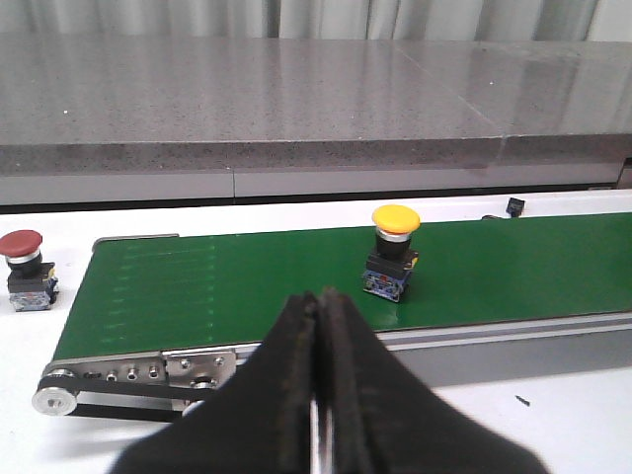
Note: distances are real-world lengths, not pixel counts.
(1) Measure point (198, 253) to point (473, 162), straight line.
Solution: The direct distance between point (198, 253) and point (473, 162) works out to 41.9 cm.
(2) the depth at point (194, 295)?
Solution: As far as I can tell, point (194, 295) is 40.7 cm from the camera.
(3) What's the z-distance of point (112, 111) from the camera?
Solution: Point (112, 111) appears at a camera distance of 69.2 cm.
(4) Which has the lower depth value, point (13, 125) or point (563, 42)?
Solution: Of point (13, 125) and point (563, 42), the camera is closer to point (13, 125).
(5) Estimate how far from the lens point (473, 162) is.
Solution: The camera is separated from point (473, 162) by 68.7 cm.
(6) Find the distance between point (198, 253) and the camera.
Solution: The camera is separated from point (198, 253) by 45.7 cm.
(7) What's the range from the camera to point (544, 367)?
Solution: The depth of point (544, 367) is 44.1 cm.
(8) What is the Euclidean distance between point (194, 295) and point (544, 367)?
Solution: Taking depth into account, point (194, 295) and point (544, 367) are 31.9 cm apart.
